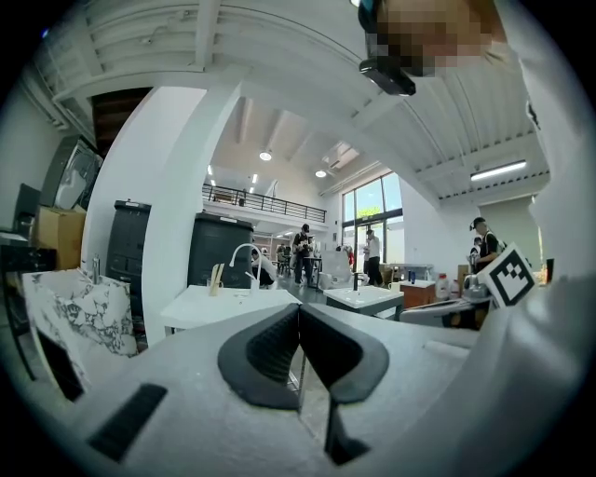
Is the separation between the small cup located at (212, 280) and the camera under 40 centimeters? True or false? -> false
the dark cabinet located at (219, 247) or the spot at (326, 138) nearer to camera -> the dark cabinet located at (219, 247)
Judging by depth only, is the white sink table located at (200, 308) nearer to the viewer than the spot at (372, 164)? True or false? -> true
Quick one: how much further out is the spot at (269, 229) than the spot at (409, 123)? -> about 503.4 centimeters
